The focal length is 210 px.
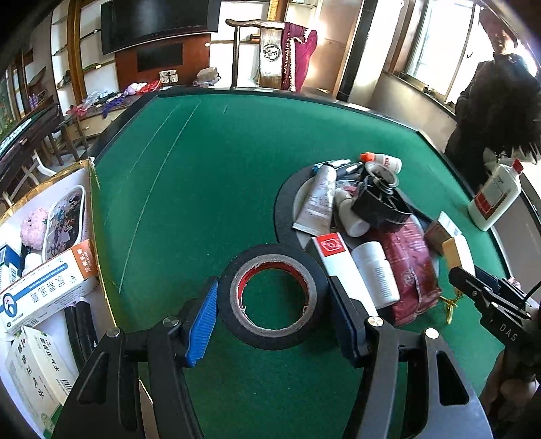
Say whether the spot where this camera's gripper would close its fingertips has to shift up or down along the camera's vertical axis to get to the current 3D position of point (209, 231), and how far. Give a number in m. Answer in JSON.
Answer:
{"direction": "up", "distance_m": 0.033}

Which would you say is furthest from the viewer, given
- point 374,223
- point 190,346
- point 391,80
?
point 391,80

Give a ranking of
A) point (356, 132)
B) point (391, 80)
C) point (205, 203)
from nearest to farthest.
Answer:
point (205, 203)
point (356, 132)
point (391, 80)

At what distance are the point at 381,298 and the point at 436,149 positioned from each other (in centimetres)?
60.2

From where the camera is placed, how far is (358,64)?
46.55 inches

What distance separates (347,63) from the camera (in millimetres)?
1254

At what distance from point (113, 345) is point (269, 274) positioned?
0.455 ft

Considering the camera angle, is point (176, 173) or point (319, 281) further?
point (176, 173)

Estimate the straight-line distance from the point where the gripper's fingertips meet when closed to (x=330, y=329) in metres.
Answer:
0.073

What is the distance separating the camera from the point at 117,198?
201 mm

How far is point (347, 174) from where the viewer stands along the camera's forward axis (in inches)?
10.61

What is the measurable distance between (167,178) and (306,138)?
23.0cm

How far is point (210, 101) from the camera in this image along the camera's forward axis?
1.270 feet

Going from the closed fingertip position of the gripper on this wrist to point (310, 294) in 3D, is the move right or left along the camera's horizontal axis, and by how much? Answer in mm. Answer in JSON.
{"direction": "right", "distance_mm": 21}

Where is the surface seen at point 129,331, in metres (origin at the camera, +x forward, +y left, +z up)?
(0.126, 0.117, -0.084)

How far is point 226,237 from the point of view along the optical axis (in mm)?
194

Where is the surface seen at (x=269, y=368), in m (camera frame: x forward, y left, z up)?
(0.131, 0.001, -0.105)

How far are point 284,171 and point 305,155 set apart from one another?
0.057m

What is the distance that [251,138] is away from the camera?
301mm

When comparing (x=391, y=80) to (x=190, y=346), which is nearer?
(x=190, y=346)

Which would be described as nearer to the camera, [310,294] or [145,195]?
[310,294]

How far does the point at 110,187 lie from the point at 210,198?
0.482ft

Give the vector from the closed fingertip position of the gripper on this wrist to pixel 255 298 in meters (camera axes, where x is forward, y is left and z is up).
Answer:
(0.033, 0.013, -0.022)

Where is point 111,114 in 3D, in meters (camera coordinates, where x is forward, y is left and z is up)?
(1.294, 1.517, 1.088)

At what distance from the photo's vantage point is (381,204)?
0.560 ft

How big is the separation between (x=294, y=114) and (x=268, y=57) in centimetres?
72.1

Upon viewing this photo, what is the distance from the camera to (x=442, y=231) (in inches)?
8.02
